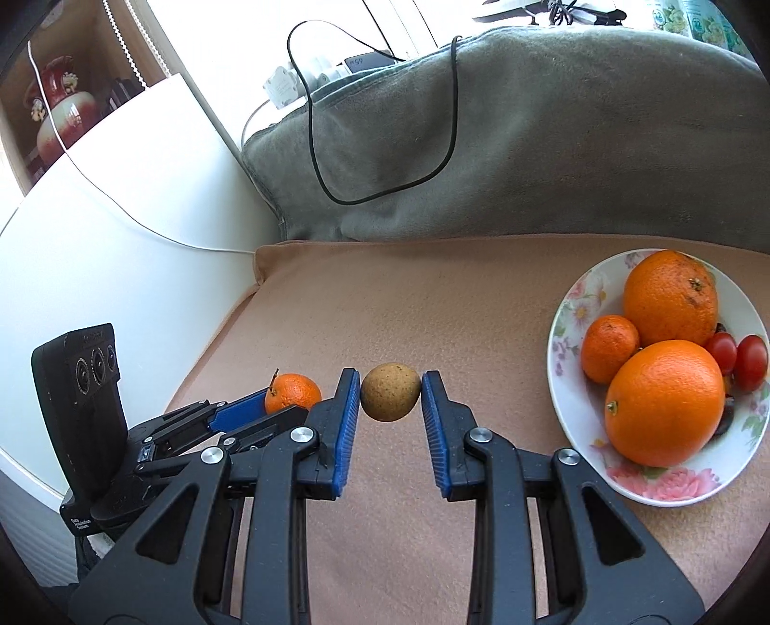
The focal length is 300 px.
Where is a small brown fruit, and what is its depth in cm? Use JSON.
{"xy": [390, 392], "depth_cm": 11.4}
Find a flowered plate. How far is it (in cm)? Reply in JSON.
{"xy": [568, 308], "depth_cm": 17.0}
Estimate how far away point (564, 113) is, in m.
0.143
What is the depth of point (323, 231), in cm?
41.6
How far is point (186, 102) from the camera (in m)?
0.292
